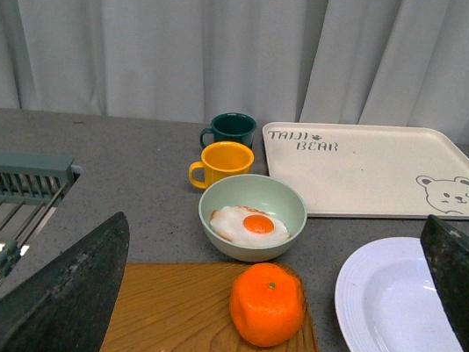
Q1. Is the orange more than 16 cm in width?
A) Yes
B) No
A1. B

